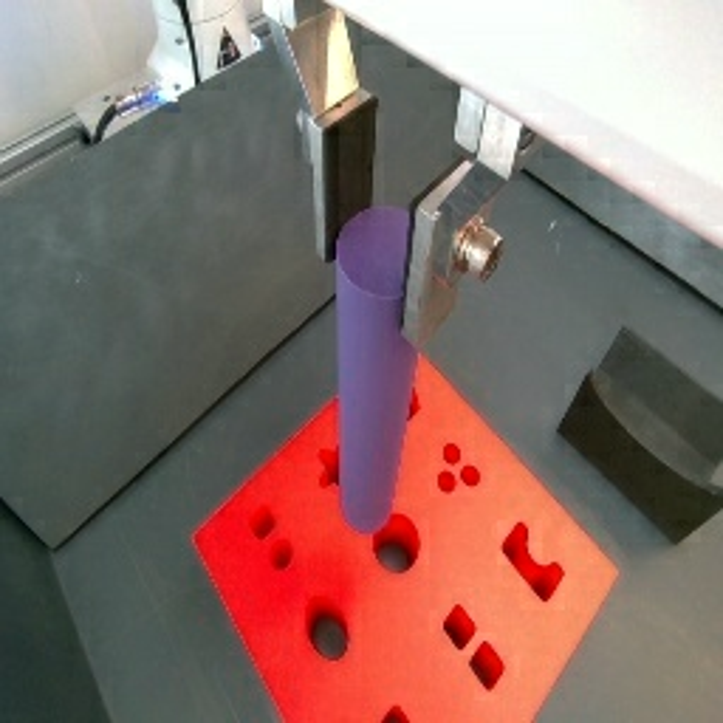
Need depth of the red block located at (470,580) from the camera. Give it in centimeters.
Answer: 32.3 cm.
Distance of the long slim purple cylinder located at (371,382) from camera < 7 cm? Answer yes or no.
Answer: No
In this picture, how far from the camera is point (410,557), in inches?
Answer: 14.3 in from the camera.
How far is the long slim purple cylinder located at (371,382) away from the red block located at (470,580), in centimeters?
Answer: Around 20.5 cm.
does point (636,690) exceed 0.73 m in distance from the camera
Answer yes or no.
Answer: No
